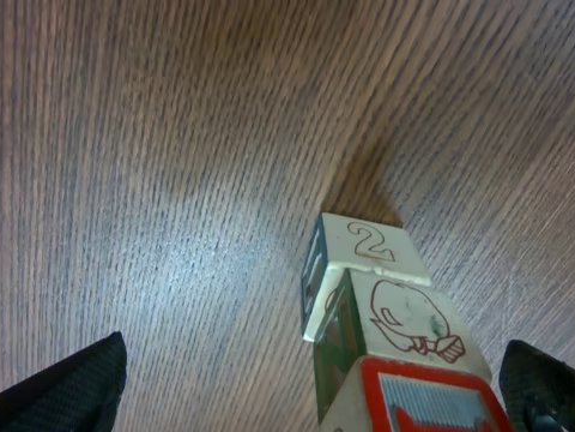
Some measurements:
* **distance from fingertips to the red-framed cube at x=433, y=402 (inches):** 1.3
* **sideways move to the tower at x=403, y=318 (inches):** 0.8 right
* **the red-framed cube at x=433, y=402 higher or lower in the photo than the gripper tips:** lower
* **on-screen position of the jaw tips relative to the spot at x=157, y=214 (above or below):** below
